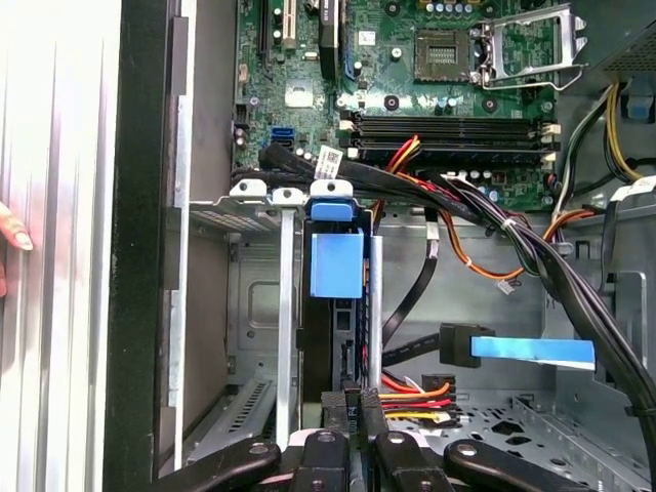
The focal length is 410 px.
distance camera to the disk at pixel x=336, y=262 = 0.165 metres.
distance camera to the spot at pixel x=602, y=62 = 0.267 metres.
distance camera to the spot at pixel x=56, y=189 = 0.330 metres.
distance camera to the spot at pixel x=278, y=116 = 0.310 metres.
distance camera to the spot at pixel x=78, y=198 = 0.329 metres.
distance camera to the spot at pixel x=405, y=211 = 0.316 metres.
